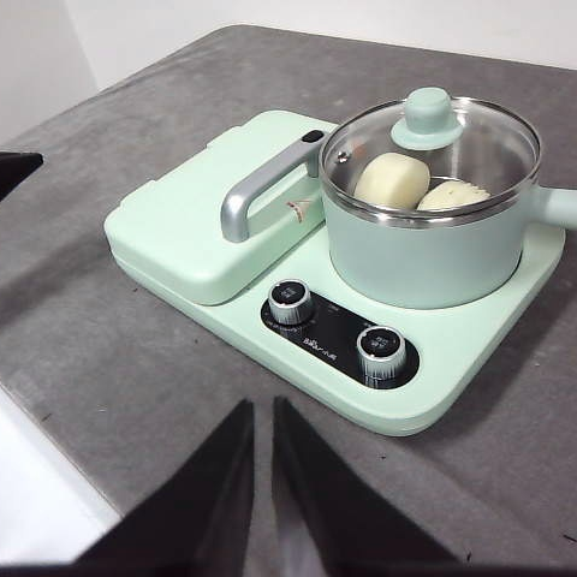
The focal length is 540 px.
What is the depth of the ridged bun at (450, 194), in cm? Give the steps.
Physical span ≈ 4.4 cm
Edges: (422, 200), (483, 188)
Span in pixels = √((483 - 422)² + (200 - 188)²) = 62 px
Distance = focal length × physical span / span in pixels = 540 × 4.4 / 62 = 38.3 cm
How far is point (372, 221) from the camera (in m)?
0.374
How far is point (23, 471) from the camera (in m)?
0.435
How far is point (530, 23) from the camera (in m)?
0.746
